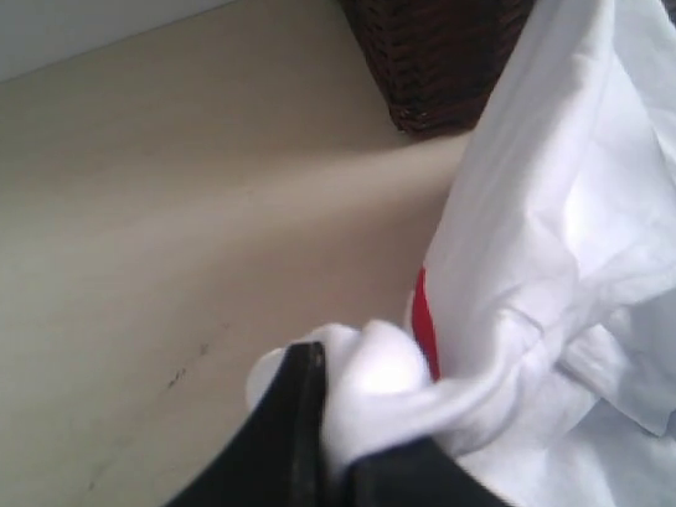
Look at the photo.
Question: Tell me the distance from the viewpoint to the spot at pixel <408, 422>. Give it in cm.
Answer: 8.7 cm

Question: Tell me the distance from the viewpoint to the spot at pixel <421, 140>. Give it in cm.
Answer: 48.3 cm

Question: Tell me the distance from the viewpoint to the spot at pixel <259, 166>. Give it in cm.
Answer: 49.2 cm

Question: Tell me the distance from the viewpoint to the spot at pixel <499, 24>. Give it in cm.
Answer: 39.1 cm

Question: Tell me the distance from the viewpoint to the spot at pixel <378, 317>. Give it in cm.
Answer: 41.5 cm

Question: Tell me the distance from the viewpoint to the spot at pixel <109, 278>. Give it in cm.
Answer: 45.9 cm

